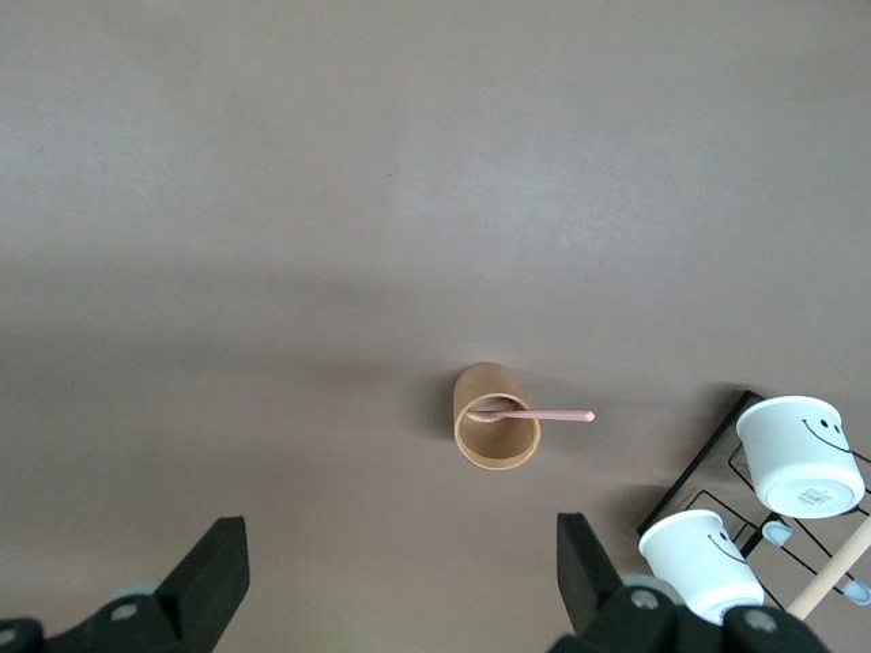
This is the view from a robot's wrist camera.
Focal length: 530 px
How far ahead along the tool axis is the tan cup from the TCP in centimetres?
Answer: Roughly 37.6 cm.
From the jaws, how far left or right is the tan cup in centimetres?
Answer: Right by 7.6 cm.
